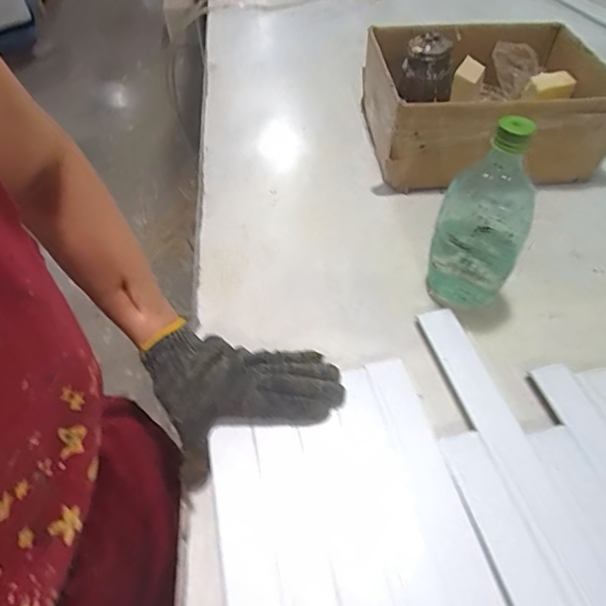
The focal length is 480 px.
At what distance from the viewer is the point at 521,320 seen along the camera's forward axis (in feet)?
1.73

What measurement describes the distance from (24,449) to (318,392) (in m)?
0.25

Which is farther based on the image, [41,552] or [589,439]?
[589,439]

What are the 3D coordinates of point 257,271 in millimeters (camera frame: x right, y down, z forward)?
(-56, -38, 584)

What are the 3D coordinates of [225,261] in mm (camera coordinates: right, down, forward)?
(-96, -52, 597)

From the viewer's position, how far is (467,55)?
767 millimetres

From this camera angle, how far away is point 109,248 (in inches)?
16.46

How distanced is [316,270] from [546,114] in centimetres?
35.6

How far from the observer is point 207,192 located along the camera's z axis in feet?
2.25

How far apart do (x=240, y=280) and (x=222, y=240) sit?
7.7 cm

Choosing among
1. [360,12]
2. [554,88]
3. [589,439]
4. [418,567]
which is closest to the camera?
[418,567]

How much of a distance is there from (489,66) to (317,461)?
2.219ft

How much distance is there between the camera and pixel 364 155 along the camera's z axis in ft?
2.41

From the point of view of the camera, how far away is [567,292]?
55.7cm

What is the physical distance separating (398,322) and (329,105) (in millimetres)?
558

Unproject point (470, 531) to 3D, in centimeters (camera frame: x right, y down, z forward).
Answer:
(13.2, 18.0, 37.1)

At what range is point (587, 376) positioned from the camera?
18.03 inches

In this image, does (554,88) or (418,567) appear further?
(554,88)

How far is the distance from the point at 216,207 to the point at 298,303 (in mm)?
210

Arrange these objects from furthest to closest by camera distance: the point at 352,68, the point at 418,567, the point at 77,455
1. the point at 352,68
2. the point at 418,567
3. the point at 77,455

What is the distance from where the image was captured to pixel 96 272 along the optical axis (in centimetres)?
42.2

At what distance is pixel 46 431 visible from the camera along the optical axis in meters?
0.26

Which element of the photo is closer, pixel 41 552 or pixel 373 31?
pixel 41 552
